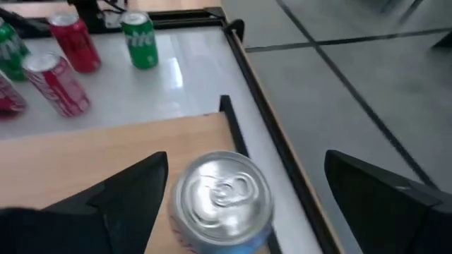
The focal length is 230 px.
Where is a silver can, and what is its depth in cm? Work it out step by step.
Location: (220, 204)
Endpoints: (169, 202), (272, 202)
Apparent size = 272 - 169 = 103 px
True size ≈ 6.0 cm
Distance from the camera = focal length * true size / apparent size = 230 * 6.0 / 103 = 13.4 cm
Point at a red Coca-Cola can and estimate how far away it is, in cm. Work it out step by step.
Location: (68, 27)
Endpoints: (62, 50), (88, 33)
Apparent size = sqrt((88 - 62)^2 + (50 - 33)^2) = 31 px
True size ≈ 6.5 cm
Distance from the camera = focal length * true size / apparent size = 230 * 6.5 / 31 = 48.2 cm
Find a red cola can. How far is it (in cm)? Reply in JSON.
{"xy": [13, 104], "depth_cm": 44.1}
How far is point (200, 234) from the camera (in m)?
0.120
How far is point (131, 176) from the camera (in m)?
0.078
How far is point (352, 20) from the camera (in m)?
2.629
